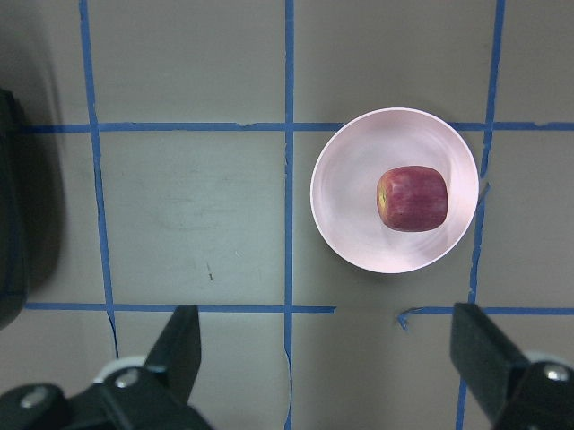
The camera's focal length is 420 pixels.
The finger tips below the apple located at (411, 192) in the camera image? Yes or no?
Yes.
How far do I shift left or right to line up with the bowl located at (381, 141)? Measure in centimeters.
Right 8.4 cm.
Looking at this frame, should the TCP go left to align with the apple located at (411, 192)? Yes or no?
No.
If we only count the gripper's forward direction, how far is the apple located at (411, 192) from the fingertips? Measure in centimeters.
Around 29.3 cm.
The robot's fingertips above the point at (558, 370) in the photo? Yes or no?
Yes.
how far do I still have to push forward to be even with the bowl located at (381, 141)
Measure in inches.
Around 14.2 in.
